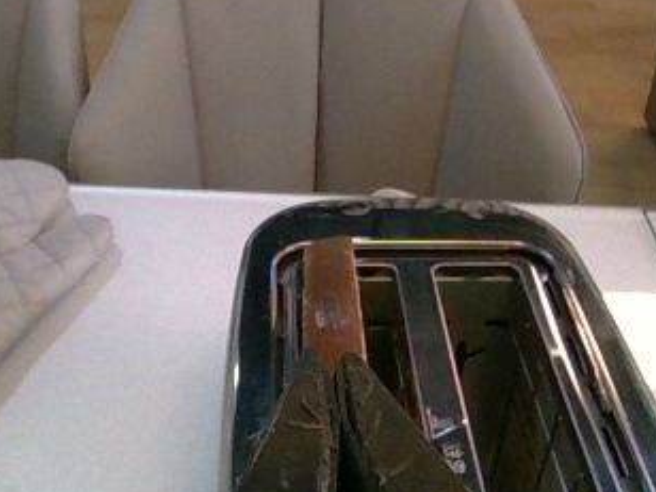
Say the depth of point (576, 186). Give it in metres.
0.826
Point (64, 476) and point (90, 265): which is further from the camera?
point (90, 265)
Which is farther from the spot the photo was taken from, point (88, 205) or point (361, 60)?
point (361, 60)
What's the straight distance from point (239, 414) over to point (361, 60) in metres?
0.634
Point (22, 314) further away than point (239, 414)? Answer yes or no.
Yes
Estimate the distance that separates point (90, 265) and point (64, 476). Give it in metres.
0.181
